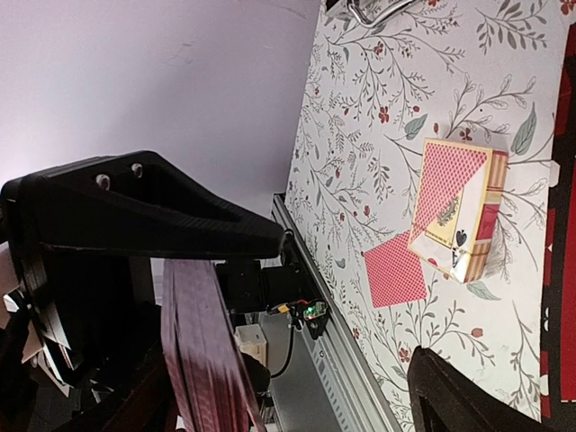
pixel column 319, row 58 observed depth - 0.426 metres
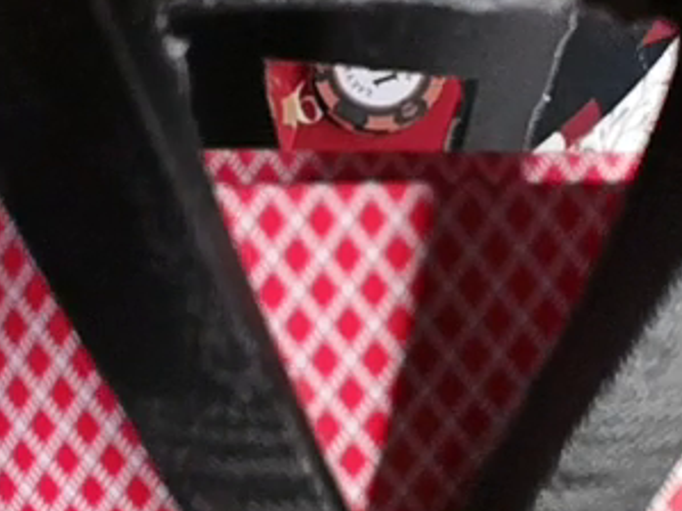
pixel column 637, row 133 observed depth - 0.233 metres
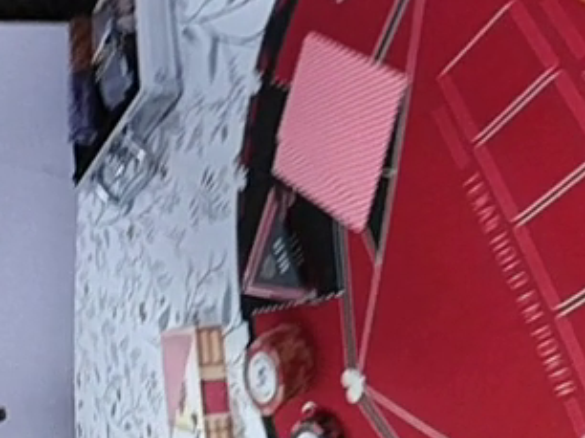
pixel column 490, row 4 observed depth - 0.241 metres
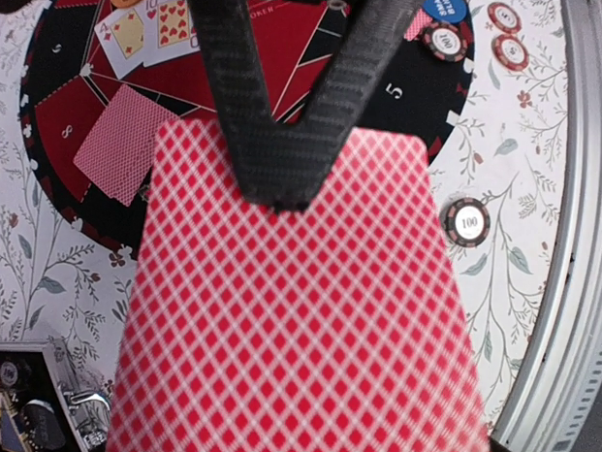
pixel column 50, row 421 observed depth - 0.239 metres
